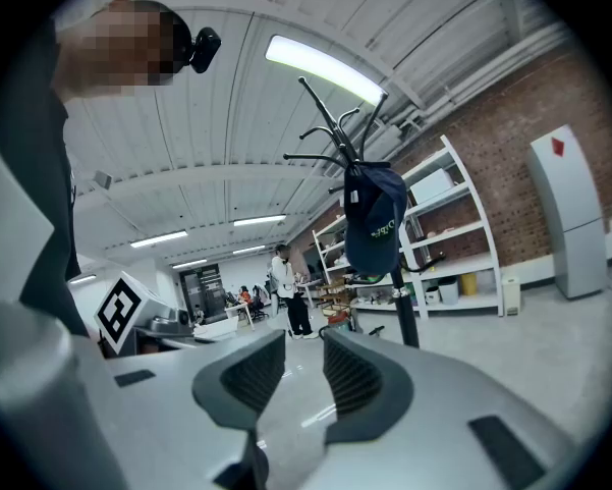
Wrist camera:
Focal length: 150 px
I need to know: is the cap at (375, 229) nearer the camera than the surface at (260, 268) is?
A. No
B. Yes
B.
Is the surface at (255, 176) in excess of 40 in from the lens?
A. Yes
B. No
A.
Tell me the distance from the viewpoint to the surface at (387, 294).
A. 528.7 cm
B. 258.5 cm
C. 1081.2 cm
B.
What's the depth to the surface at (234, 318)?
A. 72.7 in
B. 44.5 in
A.
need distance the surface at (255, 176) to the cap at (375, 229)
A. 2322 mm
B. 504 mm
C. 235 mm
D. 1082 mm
A.
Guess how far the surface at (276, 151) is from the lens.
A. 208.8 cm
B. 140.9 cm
A.
